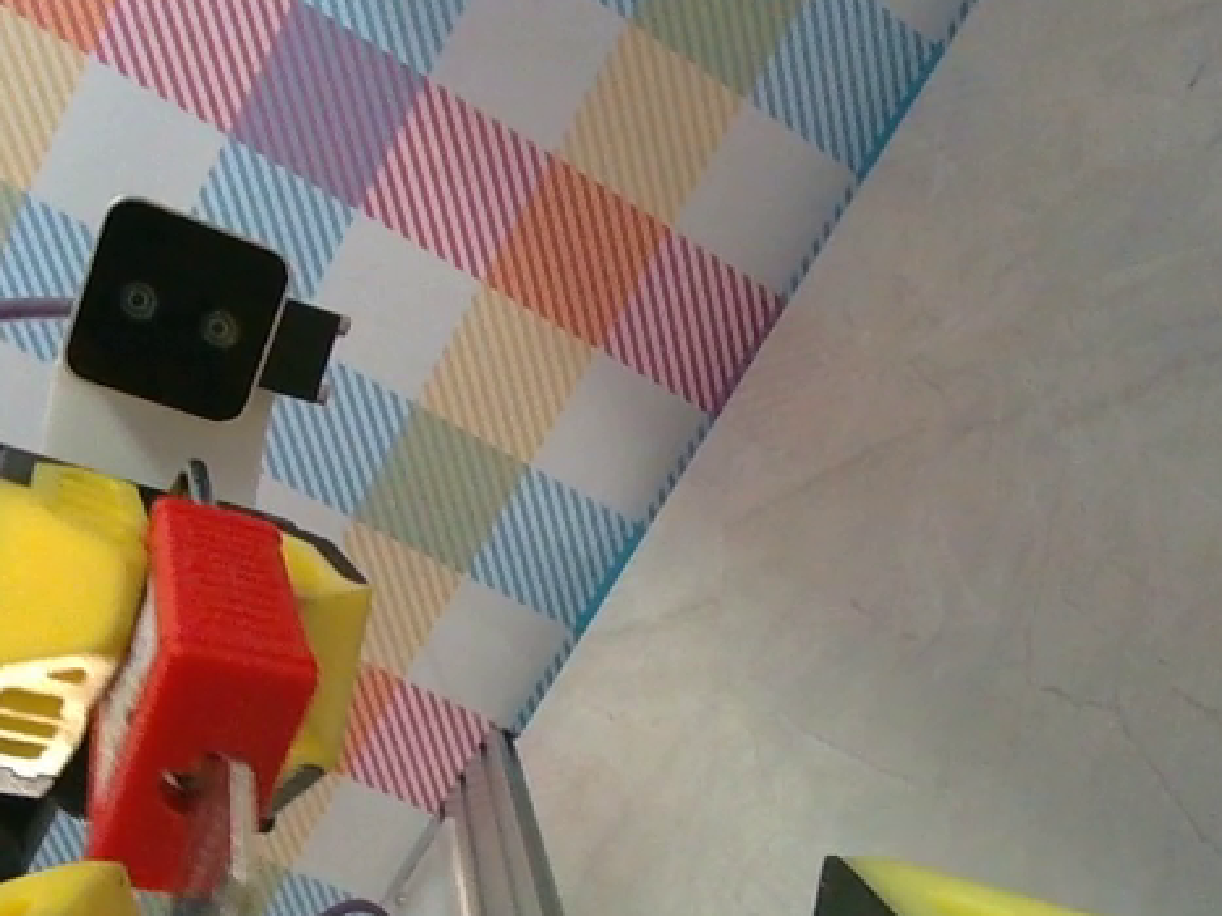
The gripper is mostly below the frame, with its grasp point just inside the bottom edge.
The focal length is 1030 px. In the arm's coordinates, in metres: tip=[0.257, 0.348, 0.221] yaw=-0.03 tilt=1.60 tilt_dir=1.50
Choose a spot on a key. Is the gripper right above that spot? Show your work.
Key: at (215, 880)
Going straight down, the gripper lands: below the image
Offset right in the image: about -0.029 m
Offset up in the image: about 0.021 m
Image right, in the arm's axes = (cos(yaw), sin(yaw)) = (cos(-0.03), sin(-0.03)) = (1.000, -0.030)
Image up, in the arm's axes = (-sin(yaw), cos(yaw)) = (0.030, 1.000)
Move = offset right * image right + offset up * image up = -0.029 * (1.000, -0.030) + 0.021 * (0.030, 1.000) = (-0.028, 0.022) m
Goal = tip + move = (0.257, 0.348) + (-0.028, 0.022) = (0.229, 0.370) m
Distance to move = sqrt((-0.028)^2 + 0.022^2) = 0.036 m
Lined up (within 0.02 m)? 0.036 >= 0.02, so no
